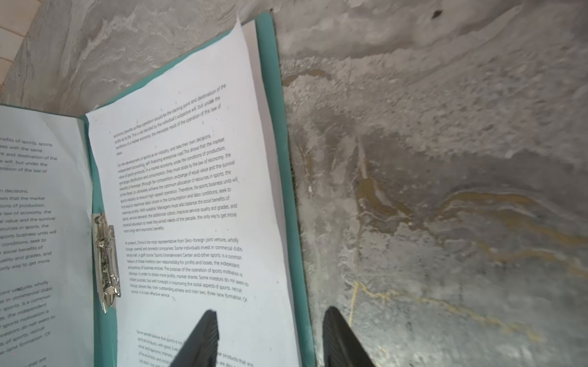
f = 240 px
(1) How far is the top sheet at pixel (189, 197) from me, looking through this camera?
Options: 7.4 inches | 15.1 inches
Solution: 7.4 inches
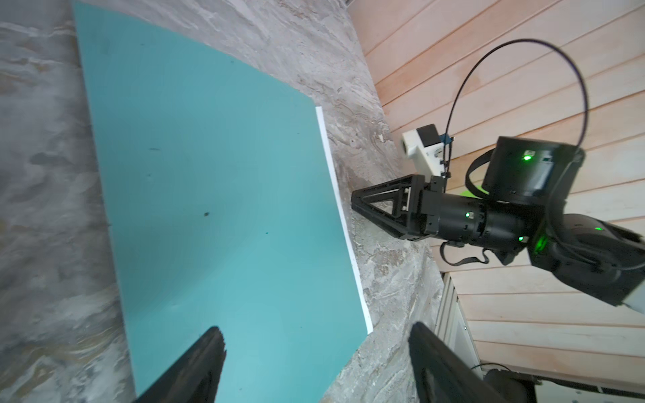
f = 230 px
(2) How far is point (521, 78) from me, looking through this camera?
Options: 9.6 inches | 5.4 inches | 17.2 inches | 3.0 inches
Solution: 17.2 inches
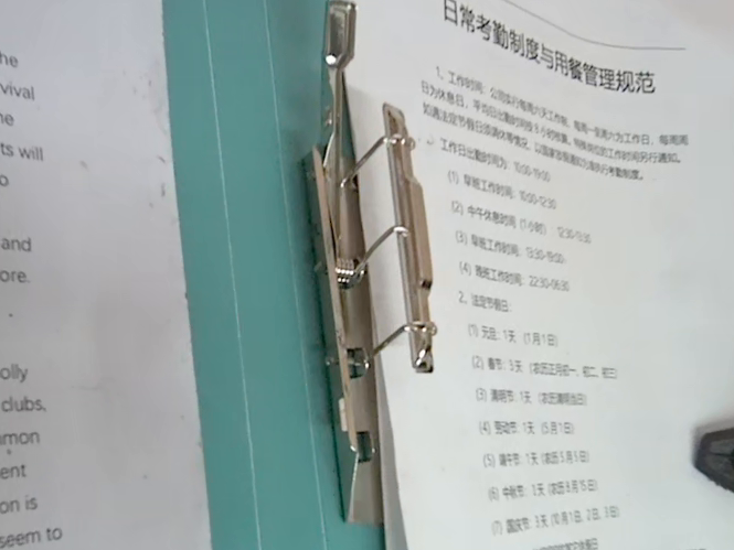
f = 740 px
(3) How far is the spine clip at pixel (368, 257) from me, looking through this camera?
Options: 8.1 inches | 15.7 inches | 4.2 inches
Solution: 8.1 inches
